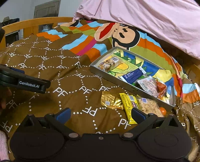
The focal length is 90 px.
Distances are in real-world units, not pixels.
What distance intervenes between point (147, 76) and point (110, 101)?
0.794 feet

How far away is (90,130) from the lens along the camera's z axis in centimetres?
18.6

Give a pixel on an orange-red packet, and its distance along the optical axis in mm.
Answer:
[162,88], 290 mm

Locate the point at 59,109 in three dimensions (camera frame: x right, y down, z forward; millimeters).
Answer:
(-97, 56, 200)

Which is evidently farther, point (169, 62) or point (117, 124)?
point (169, 62)

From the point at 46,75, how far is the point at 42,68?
38 mm

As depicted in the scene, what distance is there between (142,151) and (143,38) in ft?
2.154

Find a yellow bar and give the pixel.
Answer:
(129, 107)

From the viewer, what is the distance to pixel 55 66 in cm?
30.4

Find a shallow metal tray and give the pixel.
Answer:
(112, 74)

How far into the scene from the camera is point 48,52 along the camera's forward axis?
1.132 ft

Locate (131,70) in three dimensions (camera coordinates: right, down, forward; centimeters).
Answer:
(13.7, -7.2, 40.8)

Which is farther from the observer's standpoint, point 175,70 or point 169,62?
point 169,62

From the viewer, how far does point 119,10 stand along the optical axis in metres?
0.593

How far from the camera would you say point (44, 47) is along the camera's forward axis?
35.1cm

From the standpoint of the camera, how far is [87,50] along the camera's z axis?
0.410 metres

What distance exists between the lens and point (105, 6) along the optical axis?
2.112 feet

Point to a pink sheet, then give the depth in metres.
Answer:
(150, 22), 0.498 metres

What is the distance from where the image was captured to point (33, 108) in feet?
0.533

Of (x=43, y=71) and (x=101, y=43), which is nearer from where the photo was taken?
(x=43, y=71)

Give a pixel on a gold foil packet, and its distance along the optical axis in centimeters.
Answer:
(110, 100), 27.1 centimeters

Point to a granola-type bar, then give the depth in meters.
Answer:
(109, 63), 0.367 meters

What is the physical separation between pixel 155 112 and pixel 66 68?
0.325 metres
